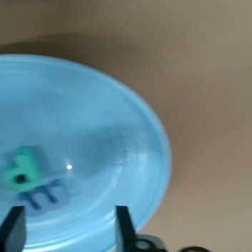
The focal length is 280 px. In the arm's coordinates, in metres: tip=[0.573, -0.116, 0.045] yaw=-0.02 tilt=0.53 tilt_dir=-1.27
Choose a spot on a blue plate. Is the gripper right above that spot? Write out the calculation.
Blue plate: pixel (128, 120)
Going straight down, the gripper lands at: (61, 168)
Error right in the picture ~ 0.044 m
Error up in the picture ~ 0.041 m
Picture right, in the arm's axes = (cos(yaw), sin(yaw)) = (cos(-0.02), sin(-0.02)) = (1.000, -0.020)
Picture up, in the arm's axes = (-sin(yaw), cos(yaw)) = (0.020, 1.000)
Move = error right * picture right + error up * picture up = 0.044 * (1.000, -0.020) + 0.041 * (0.020, 1.000) = (0.045, 0.040) m
New position = tip + move = (0.573, -0.116) + (0.045, 0.040) = (0.618, -0.076) m
Distance to move = sqrt(0.045**2 + 0.040**2) = 0.060 m
Lined up (within 0.02 m)? 0.060 >= 0.02, so no
